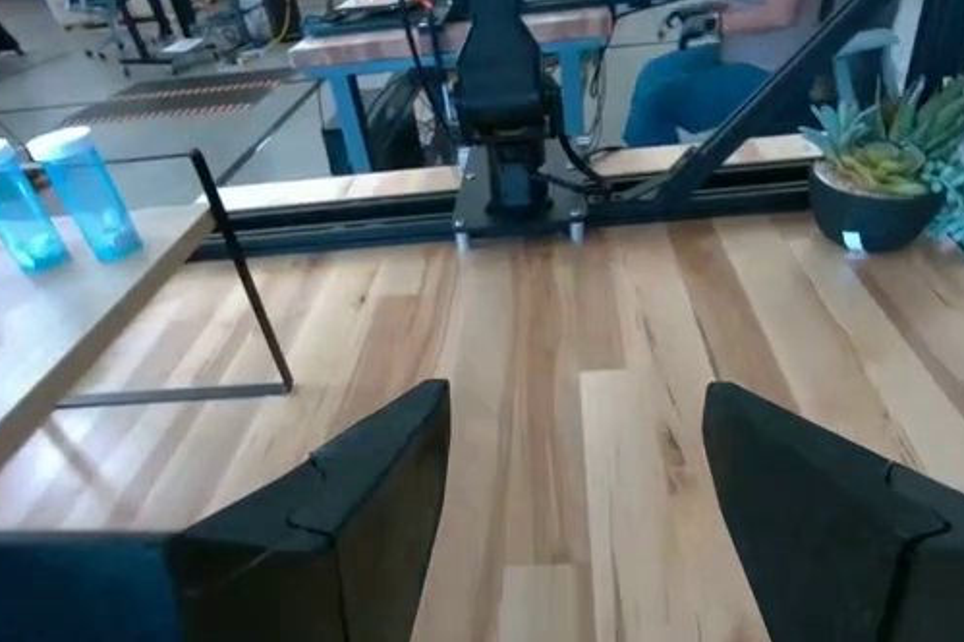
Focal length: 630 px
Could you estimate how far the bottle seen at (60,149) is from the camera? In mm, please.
291 millimetres
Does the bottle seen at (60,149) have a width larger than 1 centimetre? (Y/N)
Y
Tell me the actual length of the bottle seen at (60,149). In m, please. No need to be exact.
0.07 metres
